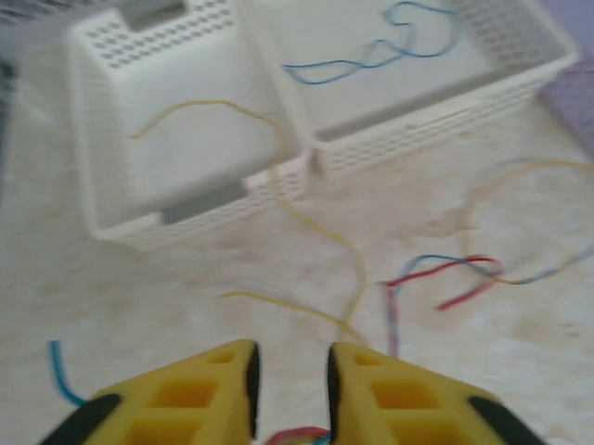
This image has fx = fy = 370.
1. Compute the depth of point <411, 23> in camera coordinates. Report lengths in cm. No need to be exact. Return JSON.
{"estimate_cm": 46}
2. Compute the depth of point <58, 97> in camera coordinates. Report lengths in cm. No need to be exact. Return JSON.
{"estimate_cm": 51}
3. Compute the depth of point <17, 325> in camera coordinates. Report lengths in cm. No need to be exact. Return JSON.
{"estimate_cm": 38}
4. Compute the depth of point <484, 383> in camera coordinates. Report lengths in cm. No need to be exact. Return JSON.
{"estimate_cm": 31}
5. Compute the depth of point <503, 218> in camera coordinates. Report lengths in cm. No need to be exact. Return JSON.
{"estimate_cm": 36}
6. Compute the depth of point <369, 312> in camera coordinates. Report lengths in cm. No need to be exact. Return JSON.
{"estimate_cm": 34}
